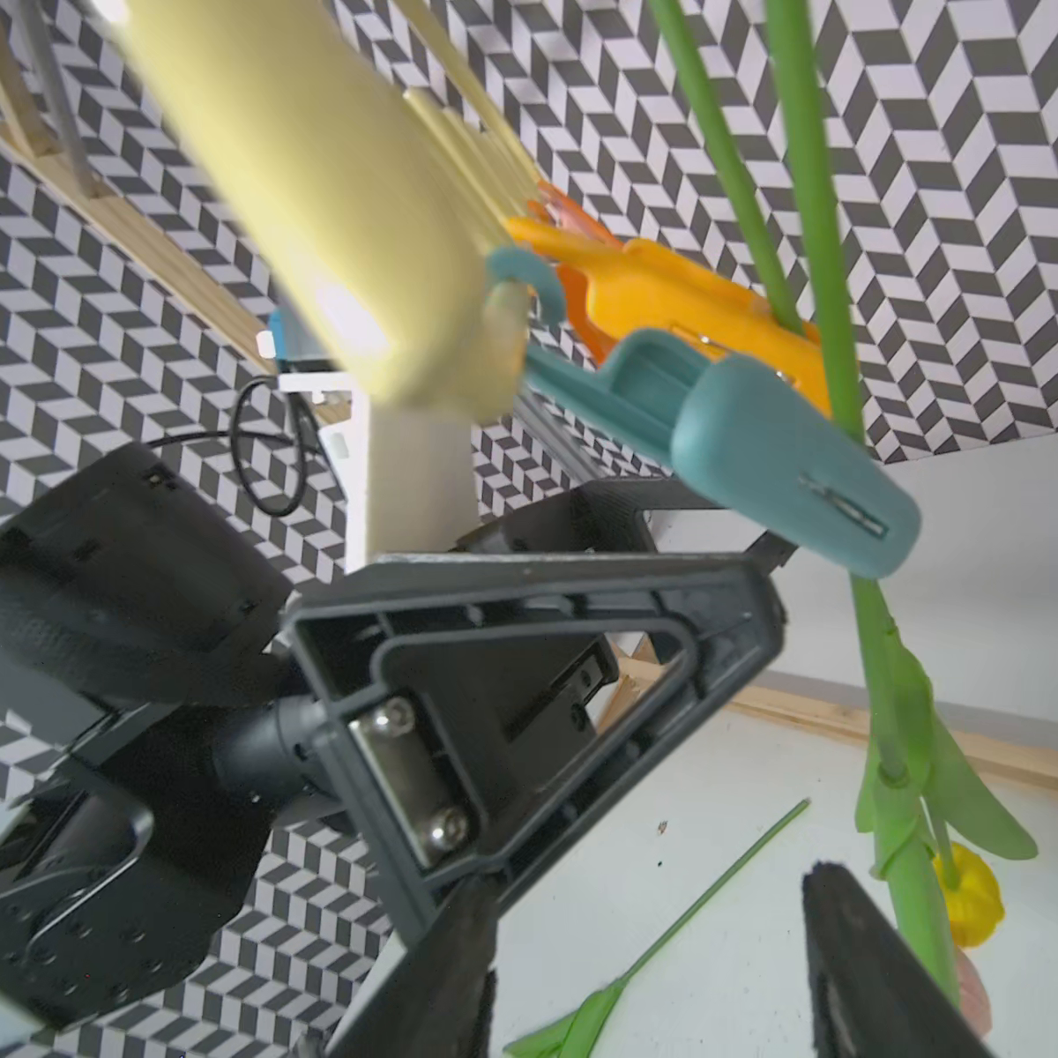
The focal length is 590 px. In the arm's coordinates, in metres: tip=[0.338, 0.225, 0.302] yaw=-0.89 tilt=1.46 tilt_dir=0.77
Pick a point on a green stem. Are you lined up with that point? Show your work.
Green stem: pixel (801, 806)
Going straight down, the gripper lands: below the image
Gap right in the image ~ -0.064 m
Gap up in the image ~ 0.188 m
Image right, in the arm's axes = (cos(yaw), sin(yaw)) = (cos(-0.89), sin(-0.89)) = (0.629, -0.777)
Image up, in the arm's axes = (-sin(yaw), cos(yaw)) = (0.777, 0.629)
Move = gap right * image right + gap up * image up = -0.064 * (0.629, -0.777) + 0.188 * (0.777, 0.629) = (0.106, 0.168) m
New position = tip + move = (0.338, 0.225) + (0.106, 0.168) = (0.444, 0.393) m
Length of the move = sqrt(0.106**2 + 0.168**2) = 0.199 m
Lined up (within 0.02 m)? 0.199 >= 0.02, so no
